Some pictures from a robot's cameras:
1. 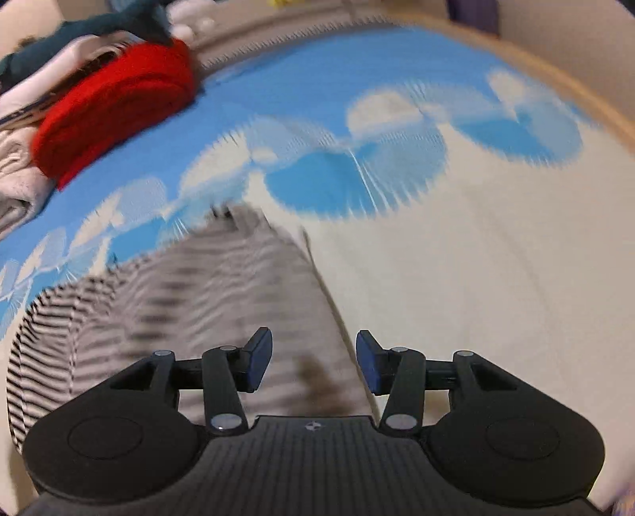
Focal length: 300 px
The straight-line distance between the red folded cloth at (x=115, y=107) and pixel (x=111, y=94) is 2 inches.
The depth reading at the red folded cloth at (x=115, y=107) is 23 inches.
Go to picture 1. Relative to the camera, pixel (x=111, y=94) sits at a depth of 22 inches.
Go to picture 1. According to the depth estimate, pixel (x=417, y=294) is 10 inches from the camera.
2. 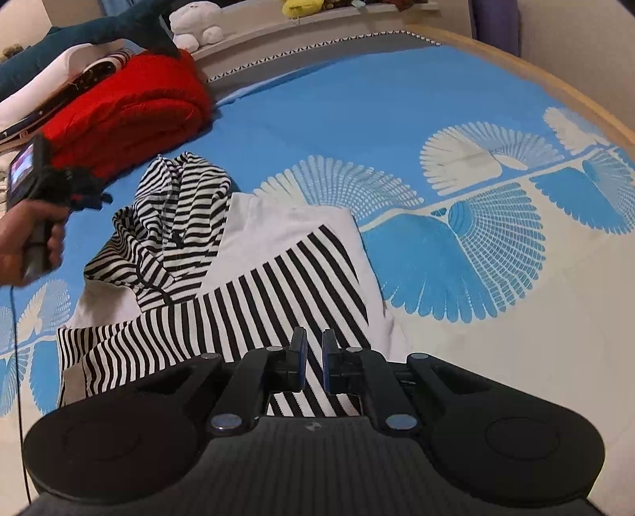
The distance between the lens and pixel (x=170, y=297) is 14 inches.
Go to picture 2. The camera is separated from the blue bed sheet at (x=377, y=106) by 21 inches.
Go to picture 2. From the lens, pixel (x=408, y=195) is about 14 inches away.
